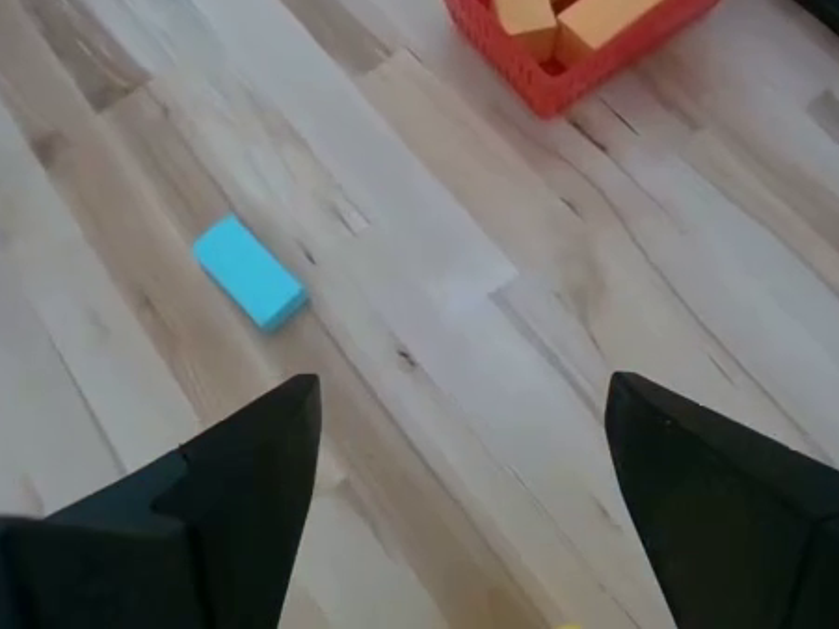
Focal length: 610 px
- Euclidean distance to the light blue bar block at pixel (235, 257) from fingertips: 9.1 inches
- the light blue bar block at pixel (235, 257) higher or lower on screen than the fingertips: higher
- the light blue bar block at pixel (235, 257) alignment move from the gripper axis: 3.9 inches left, 1.4 inches down
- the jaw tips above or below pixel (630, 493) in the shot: above
